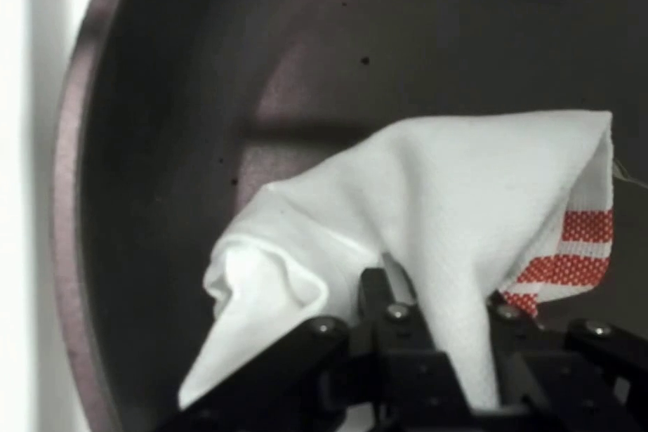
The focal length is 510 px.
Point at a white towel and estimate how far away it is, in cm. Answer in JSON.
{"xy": [472, 195], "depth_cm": 14.2}
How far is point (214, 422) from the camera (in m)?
0.090
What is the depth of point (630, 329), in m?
0.197
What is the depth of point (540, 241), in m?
0.156
